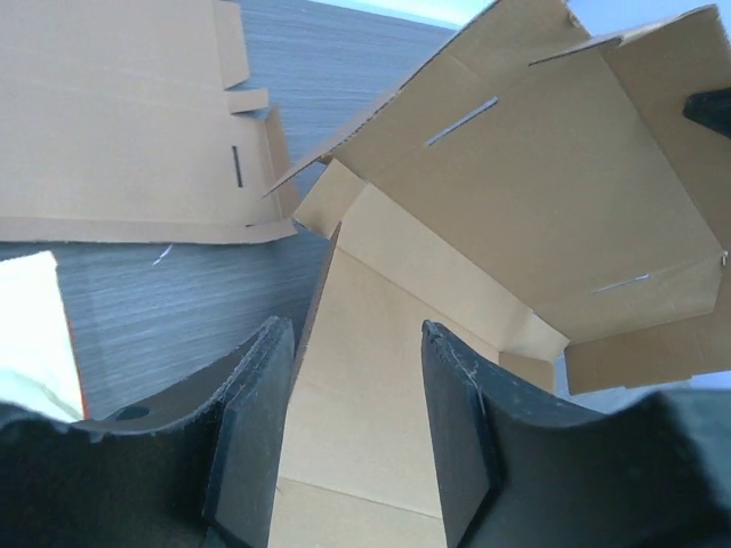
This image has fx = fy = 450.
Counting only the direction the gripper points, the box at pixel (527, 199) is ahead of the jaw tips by nineteen centimetres.
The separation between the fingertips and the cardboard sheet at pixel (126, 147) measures thirty-three centimetres.
